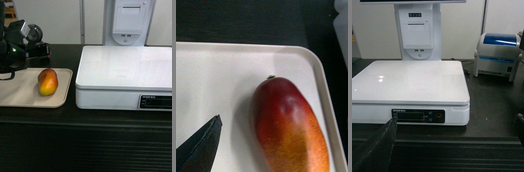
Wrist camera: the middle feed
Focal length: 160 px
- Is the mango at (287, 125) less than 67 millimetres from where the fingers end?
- yes
